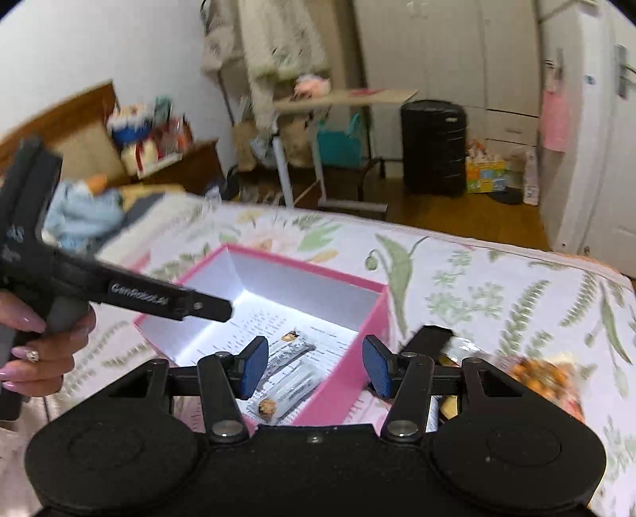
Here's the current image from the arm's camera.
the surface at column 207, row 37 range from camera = 1.35 metres
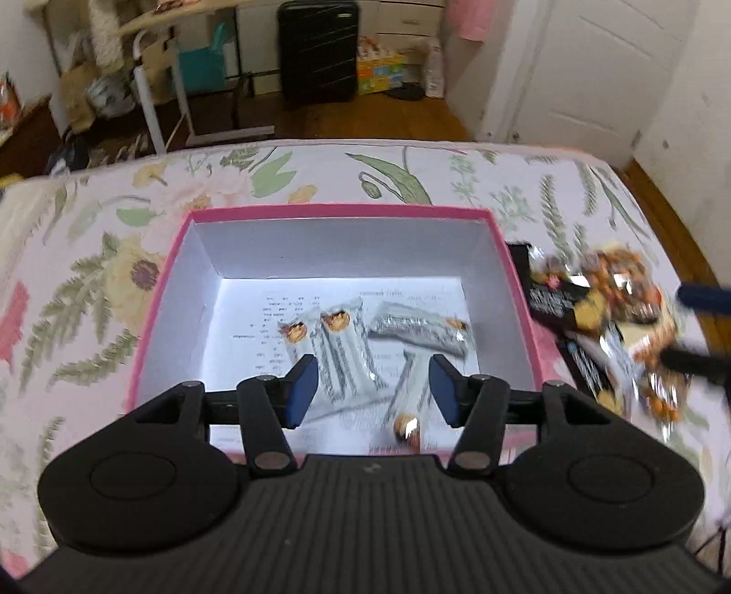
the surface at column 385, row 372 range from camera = 0.32 metres
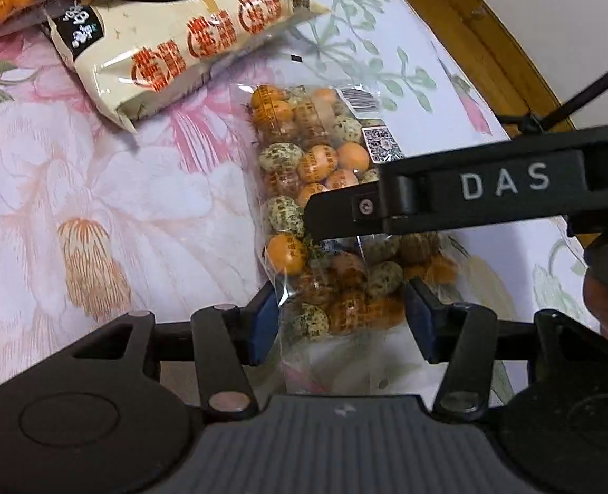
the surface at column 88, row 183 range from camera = 0.17 metres
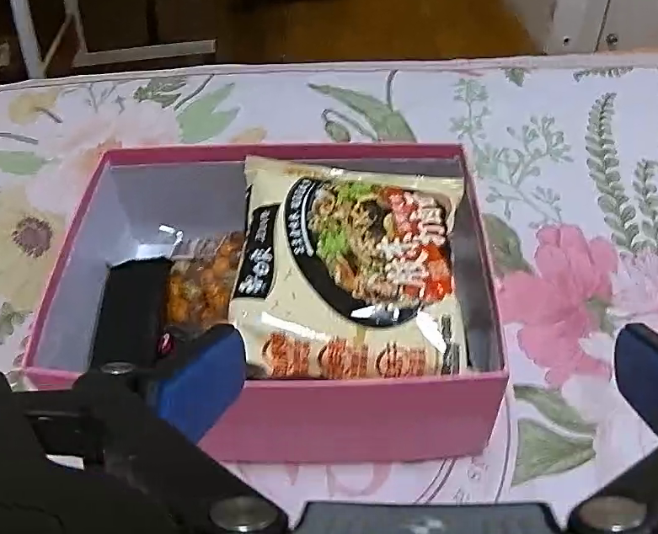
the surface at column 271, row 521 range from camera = 0.07 metres
